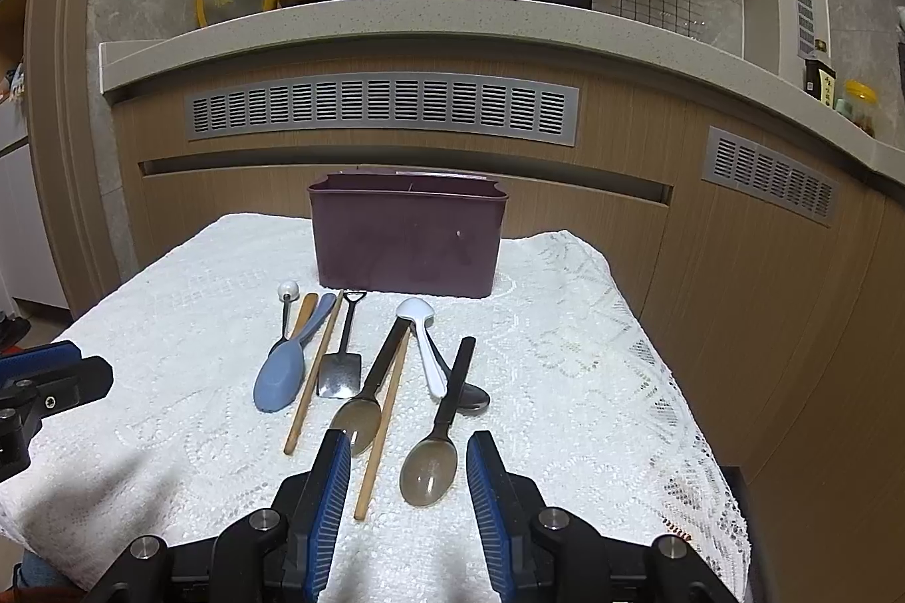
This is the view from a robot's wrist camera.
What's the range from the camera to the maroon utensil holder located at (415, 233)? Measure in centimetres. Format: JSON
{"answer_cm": 37.5}
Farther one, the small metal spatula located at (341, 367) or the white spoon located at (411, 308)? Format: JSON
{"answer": "white spoon"}
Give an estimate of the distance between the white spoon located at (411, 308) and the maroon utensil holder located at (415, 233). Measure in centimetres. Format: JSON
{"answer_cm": 7.1}
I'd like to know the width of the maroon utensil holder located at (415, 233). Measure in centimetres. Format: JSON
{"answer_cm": 17.9}
